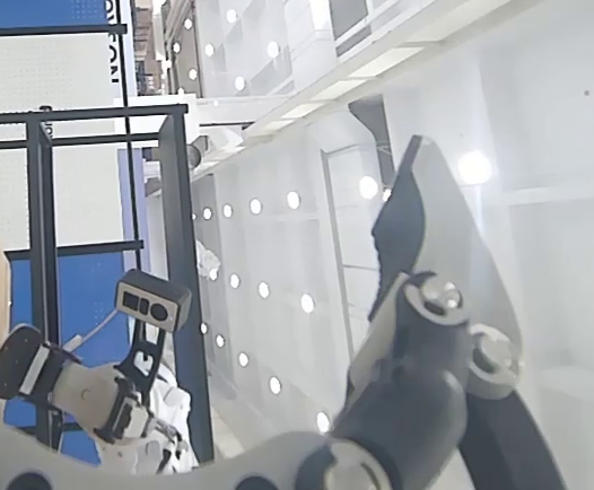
nearest to cam (the surface at x=71, y=52|the surface at x=241, y=381): the surface at x=71, y=52
depth to the surface at x=570, y=67: 4.66 meters
the surface at x=370, y=451-the surface at x=7, y=203 closer to camera: the surface at x=370, y=451
3D dist the surface at x=71, y=52 to the surface at x=570, y=67: 3.86 meters
nearer of the surface at x=390, y=446 and the surface at x=552, y=122: the surface at x=390, y=446
d(the surface at x=552, y=122, the surface at x=370, y=451): 5.23 meters
direct distance the surface at x=7, y=203–the surface at x=390, y=446: 3.24 meters
